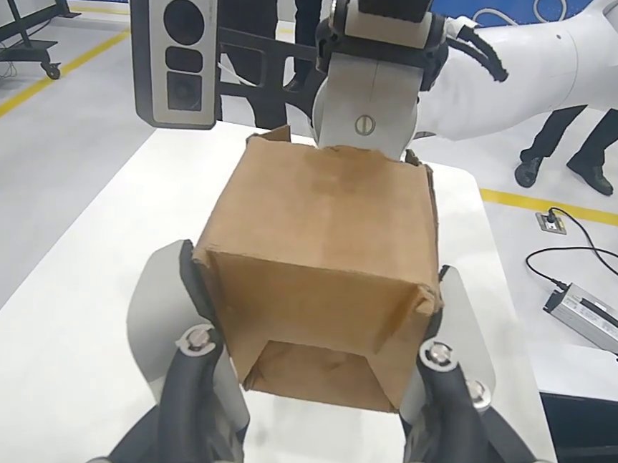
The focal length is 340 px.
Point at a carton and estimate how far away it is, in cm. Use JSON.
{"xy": [321, 243], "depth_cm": 10.7}
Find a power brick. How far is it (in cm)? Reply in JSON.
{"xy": [589, 311], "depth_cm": 114.6}
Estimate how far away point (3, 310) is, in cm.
35.1
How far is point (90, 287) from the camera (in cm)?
38.4
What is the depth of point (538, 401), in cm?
37.0
